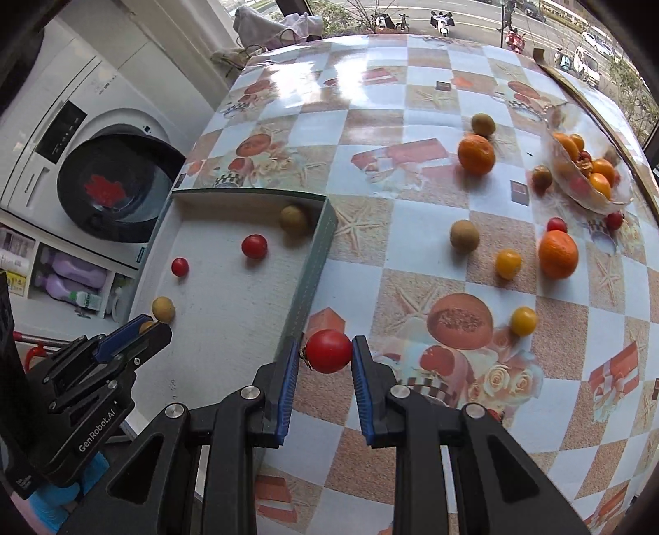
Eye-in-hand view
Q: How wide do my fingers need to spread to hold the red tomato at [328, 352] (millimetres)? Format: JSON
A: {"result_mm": 22}
